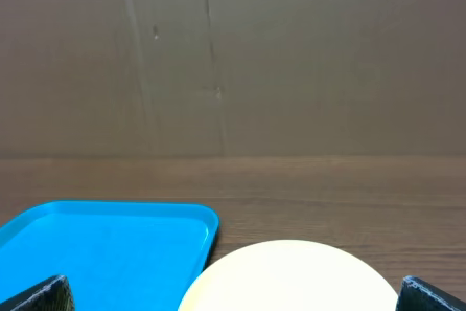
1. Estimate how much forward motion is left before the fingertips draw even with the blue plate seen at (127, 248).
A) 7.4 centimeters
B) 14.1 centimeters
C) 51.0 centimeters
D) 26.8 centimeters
D
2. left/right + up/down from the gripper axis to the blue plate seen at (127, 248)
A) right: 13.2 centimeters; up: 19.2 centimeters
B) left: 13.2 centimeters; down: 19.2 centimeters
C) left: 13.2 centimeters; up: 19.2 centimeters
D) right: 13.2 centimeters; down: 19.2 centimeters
B
